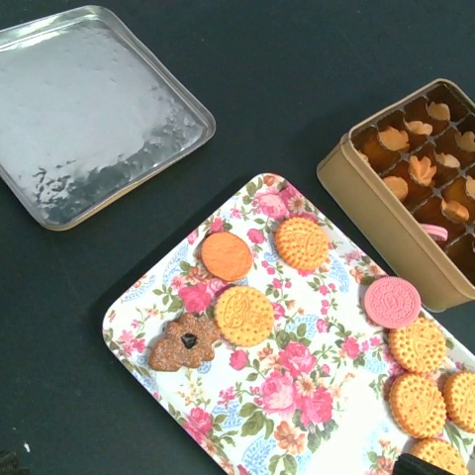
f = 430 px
Q: Which word should not go in the gap of 'in real life, the pink cookie seen at x=390, y=299 is ___ than the cookie tin seen at x=72, y=109', smaller or bigger?
A: bigger
Q: If a tape measure were stretched from the orange swirl cookie seen at x=244, y=317 to the pink cookie seen at x=390, y=299, which way would it unroll in the image, right or left?
A: right
Q: If a hook dragged the pink cookie seen at x=390, y=299 horizontally until it lined up with the picture's centre, would it move right or left?
A: left
